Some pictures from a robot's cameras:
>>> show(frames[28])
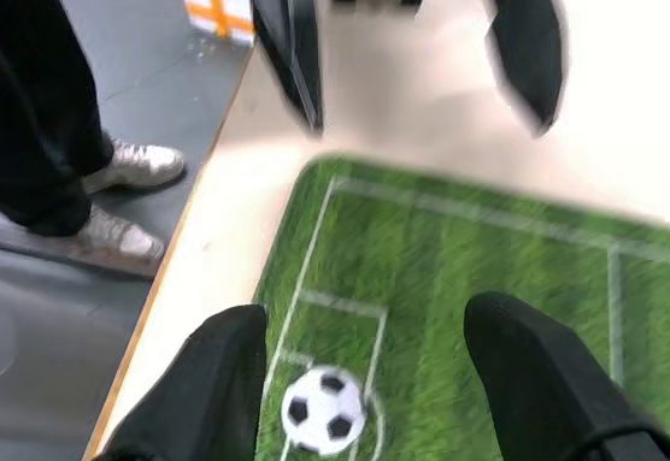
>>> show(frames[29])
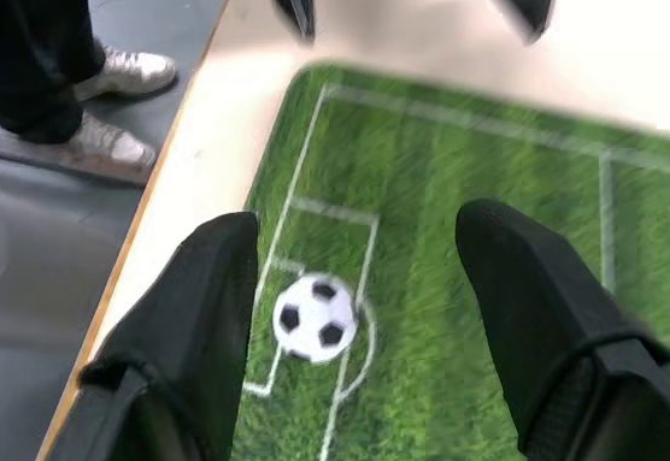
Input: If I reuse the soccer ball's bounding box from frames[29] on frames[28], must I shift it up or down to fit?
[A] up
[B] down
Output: [B] down
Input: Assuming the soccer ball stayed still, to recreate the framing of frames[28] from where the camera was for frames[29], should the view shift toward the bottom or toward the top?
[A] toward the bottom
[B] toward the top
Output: [B] toward the top
